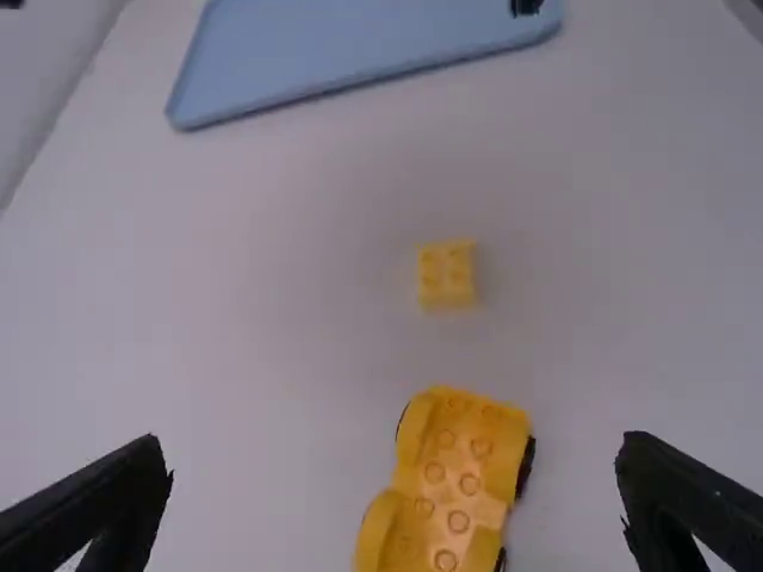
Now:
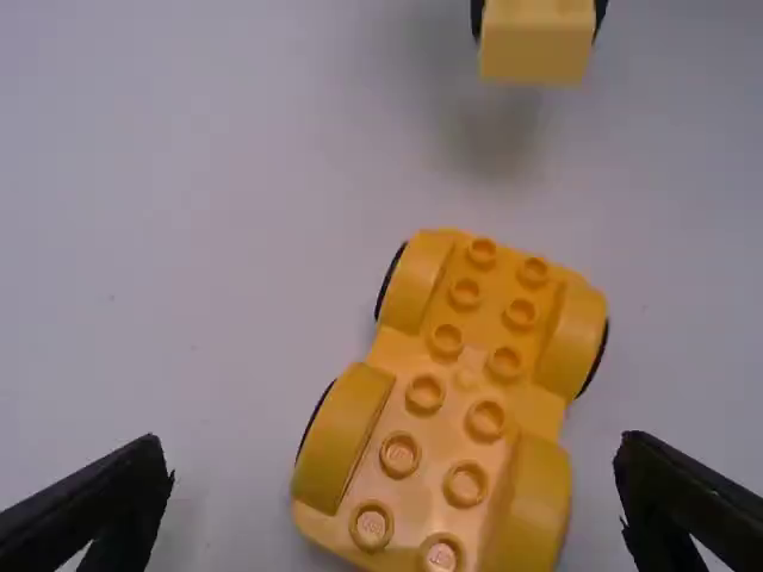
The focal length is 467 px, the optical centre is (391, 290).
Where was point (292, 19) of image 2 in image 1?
[330, 202]
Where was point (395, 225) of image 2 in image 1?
[411, 372]
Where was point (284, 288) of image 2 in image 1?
[346, 430]
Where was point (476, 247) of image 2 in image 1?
[450, 402]
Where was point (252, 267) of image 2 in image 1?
[326, 417]
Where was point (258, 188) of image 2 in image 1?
[323, 357]
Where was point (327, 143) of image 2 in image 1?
[363, 311]
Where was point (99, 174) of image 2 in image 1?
[231, 362]
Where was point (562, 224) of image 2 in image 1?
[527, 351]
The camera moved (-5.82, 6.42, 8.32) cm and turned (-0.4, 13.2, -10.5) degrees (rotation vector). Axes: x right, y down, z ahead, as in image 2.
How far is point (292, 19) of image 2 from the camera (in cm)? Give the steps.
Match in image 1: (330, 202)
Lens distortion: small
With the camera's turn undone = (330, 202) rotated by (0.4, -13.2, 10.5) degrees = (234, 173)
Shift in y = 173 − 19 = 154 px
Pixels from centre = 173 − 290 = -117 px
Depth = (focal length × move down − pixels from centre × move ahead) / shift = (467 × 6.42 − (-117) × 8.32) / 154 = (2998.14 − (-973.44)) / 154 = 3971.58 / 154 = 25.8 cm
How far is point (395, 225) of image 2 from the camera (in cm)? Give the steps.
Match in image 1: (411, 372)
Lens distortion: small
With the camera's turn undone = (411, 372) rotated by (0.4, -13.2, 10.5) degrees = (288, 363)
Shift in y = 363 − 225 = 138 px
Pixels from centre = 363 − 290 = 73 px
Depth = (focal length × move down − pixels from centre × move ahead) / shift = (467 × 6.42 − 73 × 8.32) / 138 = (2998.14 − 607.36) / 138 = 2390.78 / 138 = 17.3 cm
